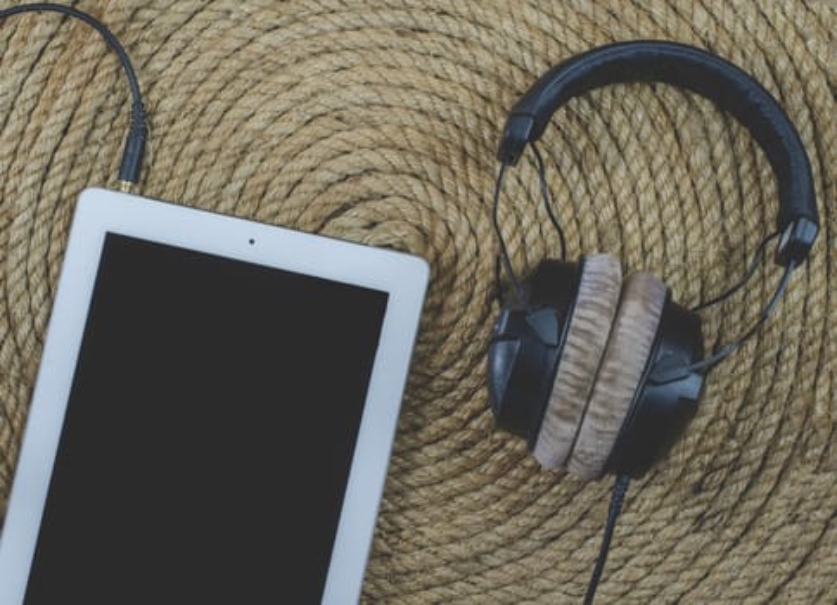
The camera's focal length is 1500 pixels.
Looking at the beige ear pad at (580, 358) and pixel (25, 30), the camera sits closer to the beige ear pad at (580, 358).
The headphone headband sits 756mm from the camera.
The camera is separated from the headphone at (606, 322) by 704mm.
